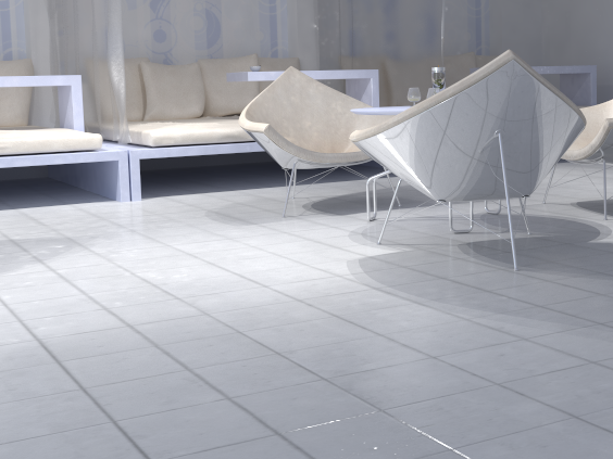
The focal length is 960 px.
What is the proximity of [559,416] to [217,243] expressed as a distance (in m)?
2.40

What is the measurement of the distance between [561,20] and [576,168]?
292cm

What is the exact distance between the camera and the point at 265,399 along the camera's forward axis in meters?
2.07

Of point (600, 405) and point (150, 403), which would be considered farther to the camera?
point (150, 403)

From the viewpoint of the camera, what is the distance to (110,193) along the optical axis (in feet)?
19.3

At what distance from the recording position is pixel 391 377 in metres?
2.18

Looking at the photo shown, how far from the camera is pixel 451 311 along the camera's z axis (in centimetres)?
275

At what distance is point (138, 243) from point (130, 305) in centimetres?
119

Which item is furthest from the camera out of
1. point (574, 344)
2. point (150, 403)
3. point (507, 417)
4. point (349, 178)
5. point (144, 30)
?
point (144, 30)

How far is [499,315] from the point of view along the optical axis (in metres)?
2.68

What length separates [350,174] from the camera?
6915 millimetres

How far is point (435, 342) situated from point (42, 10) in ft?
18.8

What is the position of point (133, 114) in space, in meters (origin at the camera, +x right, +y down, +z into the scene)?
(-1.33, -0.89, 7.54)

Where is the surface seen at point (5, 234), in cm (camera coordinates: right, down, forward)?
(-138, 2, 458)

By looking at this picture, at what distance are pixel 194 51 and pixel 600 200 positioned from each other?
13.7 feet

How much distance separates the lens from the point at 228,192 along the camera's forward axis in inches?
236

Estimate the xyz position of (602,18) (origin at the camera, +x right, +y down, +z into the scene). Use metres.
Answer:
(2.73, -1.94, 8.61)

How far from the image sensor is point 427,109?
10.9ft

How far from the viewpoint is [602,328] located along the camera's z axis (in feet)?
8.19

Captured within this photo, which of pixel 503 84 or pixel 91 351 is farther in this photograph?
pixel 503 84

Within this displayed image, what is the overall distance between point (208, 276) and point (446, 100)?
1.03 m

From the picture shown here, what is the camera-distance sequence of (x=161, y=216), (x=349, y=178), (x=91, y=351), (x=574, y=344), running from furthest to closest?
(x=349, y=178), (x=161, y=216), (x=91, y=351), (x=574, y=344)
